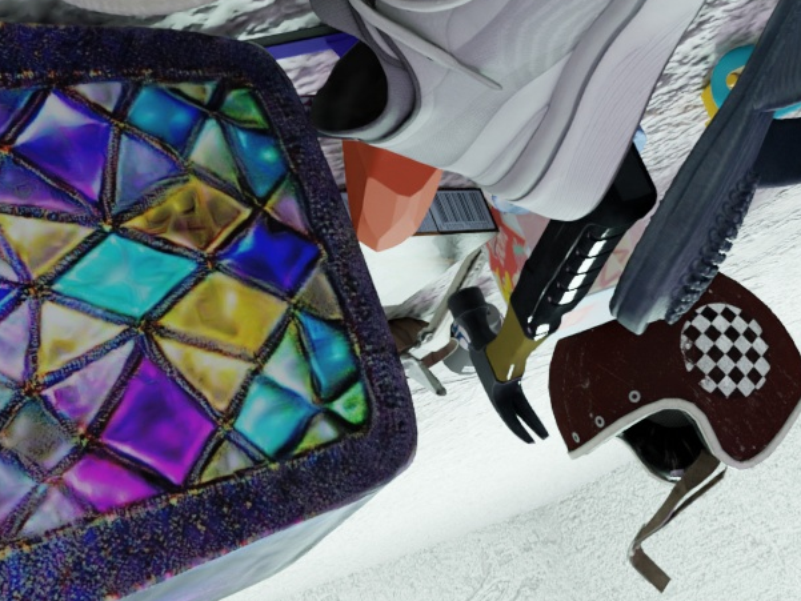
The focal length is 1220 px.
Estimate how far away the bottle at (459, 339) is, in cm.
102.3
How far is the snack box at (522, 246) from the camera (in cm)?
78.0
